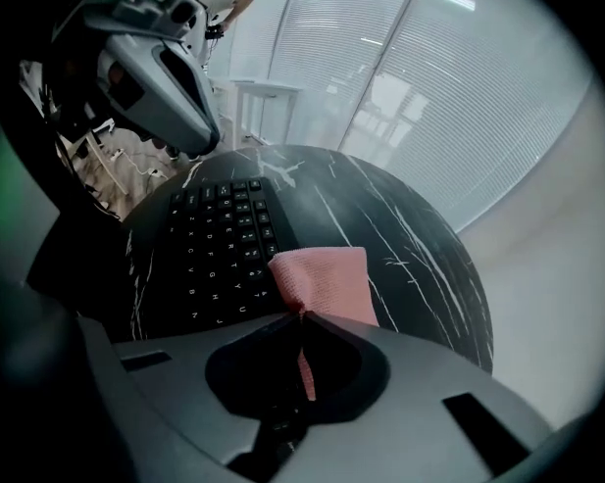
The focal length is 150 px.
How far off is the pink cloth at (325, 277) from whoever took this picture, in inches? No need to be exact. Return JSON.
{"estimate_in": 5}
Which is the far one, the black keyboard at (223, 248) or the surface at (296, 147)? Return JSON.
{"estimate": "surface at (296, 147)"}
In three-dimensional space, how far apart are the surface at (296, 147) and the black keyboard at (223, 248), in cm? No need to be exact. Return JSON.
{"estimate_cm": 29}
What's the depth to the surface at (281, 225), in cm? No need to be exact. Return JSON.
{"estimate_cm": 16}
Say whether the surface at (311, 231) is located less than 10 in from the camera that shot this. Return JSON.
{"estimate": true}
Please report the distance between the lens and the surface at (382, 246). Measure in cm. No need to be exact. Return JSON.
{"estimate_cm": 21}
